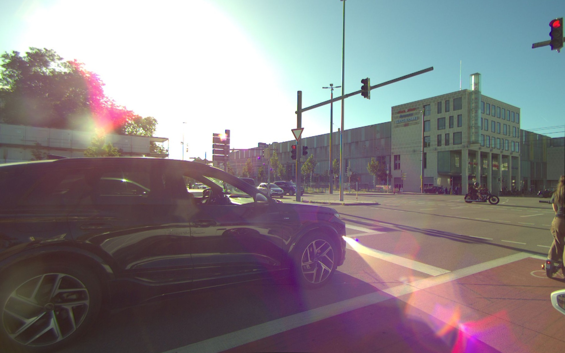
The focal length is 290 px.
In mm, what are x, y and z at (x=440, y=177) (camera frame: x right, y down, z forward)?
(35698, -312, 66164)

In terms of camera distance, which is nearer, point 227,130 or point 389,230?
point 389,230

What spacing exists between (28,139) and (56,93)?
12247mm

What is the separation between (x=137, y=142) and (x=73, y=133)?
26.8 feet

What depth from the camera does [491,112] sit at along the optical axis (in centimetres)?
6693

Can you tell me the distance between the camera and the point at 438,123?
212ft

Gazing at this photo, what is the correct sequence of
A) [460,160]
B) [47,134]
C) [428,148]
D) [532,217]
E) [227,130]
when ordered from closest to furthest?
[532,217]
[227,130]
[47,134]
[460,160]
[428,148]

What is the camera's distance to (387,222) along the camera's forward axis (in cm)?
973

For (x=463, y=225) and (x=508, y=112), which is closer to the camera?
(x=463, y=225)

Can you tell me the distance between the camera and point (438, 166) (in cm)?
6420

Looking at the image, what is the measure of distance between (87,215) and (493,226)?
11074 mm

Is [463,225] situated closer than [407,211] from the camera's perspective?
Yes

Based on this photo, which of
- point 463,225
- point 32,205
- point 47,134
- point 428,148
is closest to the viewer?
point 32,205

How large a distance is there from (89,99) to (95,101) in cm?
76

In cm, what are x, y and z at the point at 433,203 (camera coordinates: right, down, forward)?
(953, 155, 1860)

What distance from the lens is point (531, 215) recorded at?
12.8m

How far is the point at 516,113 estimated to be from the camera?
74.0 meters

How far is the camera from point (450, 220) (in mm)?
10592

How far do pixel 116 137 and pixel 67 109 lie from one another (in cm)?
1107

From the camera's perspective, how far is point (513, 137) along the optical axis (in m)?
73.0

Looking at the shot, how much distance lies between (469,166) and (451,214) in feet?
217

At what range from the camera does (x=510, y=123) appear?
72.1 meters

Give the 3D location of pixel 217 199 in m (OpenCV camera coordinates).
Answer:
(-1.10, 0.32, 4.72)
